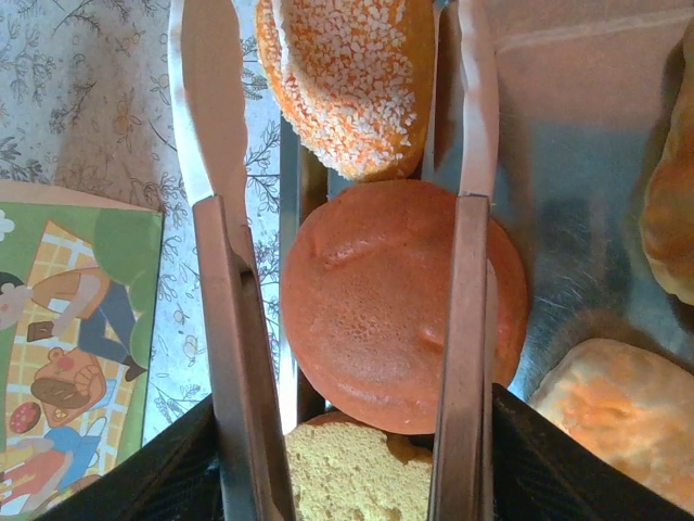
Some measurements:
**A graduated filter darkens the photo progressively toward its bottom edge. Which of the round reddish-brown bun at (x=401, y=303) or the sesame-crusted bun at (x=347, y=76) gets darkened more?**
the round reddish-brown bun

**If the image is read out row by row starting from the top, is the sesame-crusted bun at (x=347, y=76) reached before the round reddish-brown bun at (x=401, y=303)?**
yes

